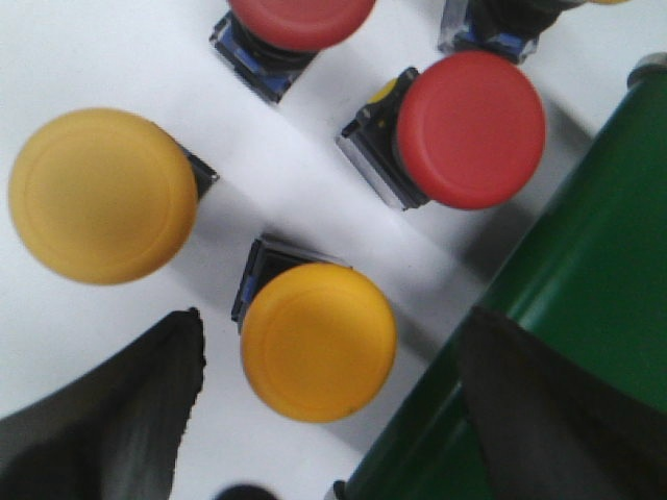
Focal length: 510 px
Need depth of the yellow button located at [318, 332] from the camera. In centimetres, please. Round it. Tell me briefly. The camera is separated from the yellow button located at [318, 332] by 12 cm.
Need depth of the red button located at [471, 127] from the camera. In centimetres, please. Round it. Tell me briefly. The camera is separated from the red button located at [471, 127] by 13 cm.
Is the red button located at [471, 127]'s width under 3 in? Yes
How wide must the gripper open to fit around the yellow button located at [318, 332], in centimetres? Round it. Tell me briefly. The width of the yellow button located at [318, 332] is 4 cm.
